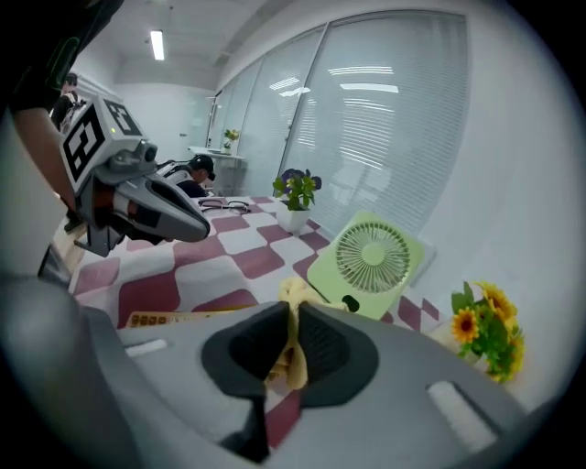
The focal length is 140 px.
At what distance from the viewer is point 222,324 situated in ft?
0.203

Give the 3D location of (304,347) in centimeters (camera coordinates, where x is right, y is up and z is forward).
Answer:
(0.8, -9.1, 9.2)

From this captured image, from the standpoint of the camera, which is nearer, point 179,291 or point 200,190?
point 179,291

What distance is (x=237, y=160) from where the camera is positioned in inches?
65.09

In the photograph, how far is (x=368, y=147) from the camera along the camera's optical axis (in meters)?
0.600

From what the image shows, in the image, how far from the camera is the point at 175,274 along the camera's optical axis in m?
0.154

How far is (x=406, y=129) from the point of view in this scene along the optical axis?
0.447 meters

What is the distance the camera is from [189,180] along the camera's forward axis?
786 mm

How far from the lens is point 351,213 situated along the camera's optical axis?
741 mm

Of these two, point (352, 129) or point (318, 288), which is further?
point (352, 129)

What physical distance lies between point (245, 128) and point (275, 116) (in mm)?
632

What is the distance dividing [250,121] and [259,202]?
1594 millimetres

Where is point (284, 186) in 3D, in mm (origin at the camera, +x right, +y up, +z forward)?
(-25, 115, 321)

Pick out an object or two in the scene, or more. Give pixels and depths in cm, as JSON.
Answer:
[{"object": "pale green desk fan", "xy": [371, 262], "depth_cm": 18.6}, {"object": "soft yellow cloth", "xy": [298, 295], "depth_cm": 11.3}]

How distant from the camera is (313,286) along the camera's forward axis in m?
0.216

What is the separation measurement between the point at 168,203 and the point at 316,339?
6.91 inches

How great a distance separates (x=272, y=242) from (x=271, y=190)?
1031 mm

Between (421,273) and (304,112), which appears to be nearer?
(421,273)
